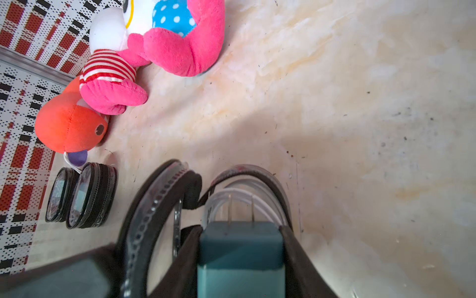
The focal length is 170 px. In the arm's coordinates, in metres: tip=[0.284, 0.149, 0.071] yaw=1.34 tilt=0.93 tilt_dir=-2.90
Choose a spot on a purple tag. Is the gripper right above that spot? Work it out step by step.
Purple tag: pixel (77, 157)
Where the gripper would land: (240, 241)
Error right in the image ≈ -0.376 m
Error up in the image ≈ 0.101 m
Image right, in the arm's axes = (cos(yaw), sin(yaw)) = (cos(1.34), sin(1.34)) = (0.229, 0.973)
Image up, in the arm's axes = (-sin(yaw), cos(yaw)) = (-0.973, 0.229)
Move = error right × image right + error up × image up = -0.376 × (0.229, 0.973) + 0.101 × (-0.973, 0.229) = (-0.184, -0.343) m
New position = tip + move = (0.284, 0.149) + (-0.184, -0.343) = (0.100, -0.194) m
Length of the move = √((-0.184)² + (-0.343)²) = 0.389 m
Lined up (within 0.02 m)? 0.389 ≥ 0.02, so no
